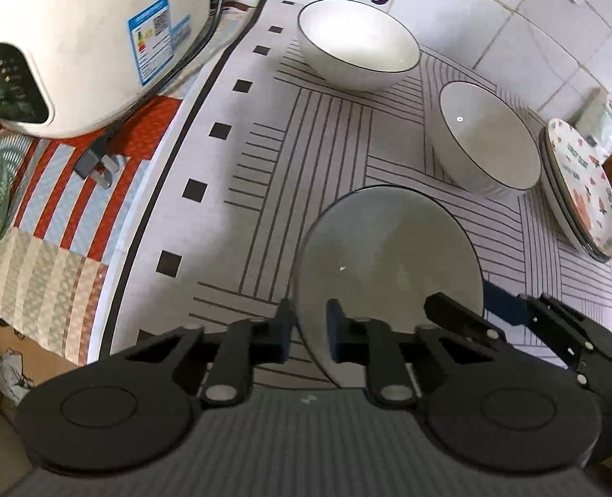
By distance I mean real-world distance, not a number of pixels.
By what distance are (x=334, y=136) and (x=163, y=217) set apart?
0.149 m

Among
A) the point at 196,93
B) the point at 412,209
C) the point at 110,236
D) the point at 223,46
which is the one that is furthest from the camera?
the point at 223,46

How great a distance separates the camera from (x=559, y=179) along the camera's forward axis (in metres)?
0.234

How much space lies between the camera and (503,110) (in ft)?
0.756

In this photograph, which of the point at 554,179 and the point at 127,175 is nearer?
the point at 127,175

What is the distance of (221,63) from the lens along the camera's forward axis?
0.778 ft

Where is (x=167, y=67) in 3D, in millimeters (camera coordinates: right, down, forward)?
(-116, -151, 199)

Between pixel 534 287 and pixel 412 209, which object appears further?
pixel 534 287

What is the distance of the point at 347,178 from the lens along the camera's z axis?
0.744 ft

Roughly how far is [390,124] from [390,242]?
0.150 m

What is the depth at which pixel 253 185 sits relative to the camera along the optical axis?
21.1 cm

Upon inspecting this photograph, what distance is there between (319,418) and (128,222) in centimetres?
18.8

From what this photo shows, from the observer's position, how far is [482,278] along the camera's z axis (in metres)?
0.147

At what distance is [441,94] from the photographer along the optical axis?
0.675 feet

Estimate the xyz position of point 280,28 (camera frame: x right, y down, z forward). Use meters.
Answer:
(-0.029, -0.250, 0.274)

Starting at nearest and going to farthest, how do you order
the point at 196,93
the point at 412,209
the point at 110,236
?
the point at 412,209
the point at 110,236
the point at 196,93

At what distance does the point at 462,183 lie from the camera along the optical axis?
8.63 inches

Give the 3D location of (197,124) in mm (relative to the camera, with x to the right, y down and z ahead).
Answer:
(-86, -98, 214)

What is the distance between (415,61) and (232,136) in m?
0.176

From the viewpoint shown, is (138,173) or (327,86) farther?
(327,86)

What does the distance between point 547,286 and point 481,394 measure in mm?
276

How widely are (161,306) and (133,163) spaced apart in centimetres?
11.3

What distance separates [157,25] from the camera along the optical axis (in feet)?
0.505
